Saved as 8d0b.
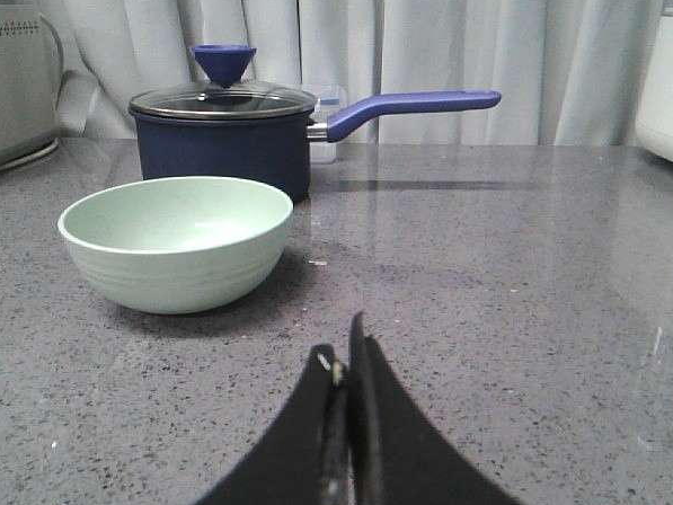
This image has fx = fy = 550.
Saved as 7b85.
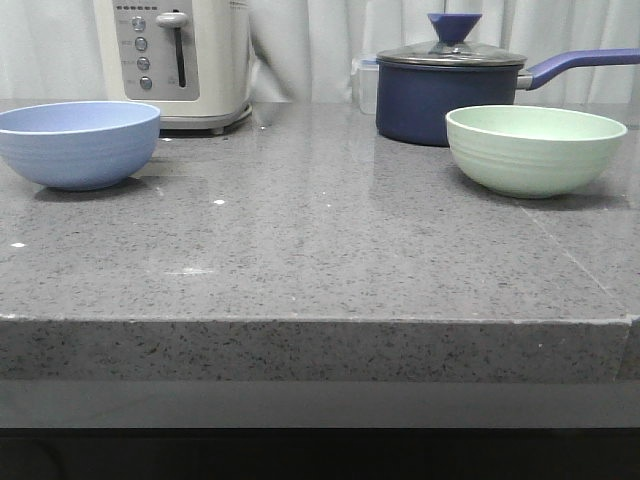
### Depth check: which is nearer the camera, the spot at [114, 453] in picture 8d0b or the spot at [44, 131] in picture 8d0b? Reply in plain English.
The spot at [114, 453] in picture 8d0b is in front.

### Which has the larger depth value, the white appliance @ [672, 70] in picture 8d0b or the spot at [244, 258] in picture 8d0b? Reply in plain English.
It's the white appliance @ [672, 70] in picture 8d0b.

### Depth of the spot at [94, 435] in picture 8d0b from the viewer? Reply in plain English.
The depth is 23.9 cm.

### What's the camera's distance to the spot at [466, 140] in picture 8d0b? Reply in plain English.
I'd say 73.0 cm.

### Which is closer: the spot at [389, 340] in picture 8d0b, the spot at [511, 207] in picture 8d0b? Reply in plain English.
I'd say the spot at [389, 340] in picture 8d0b.

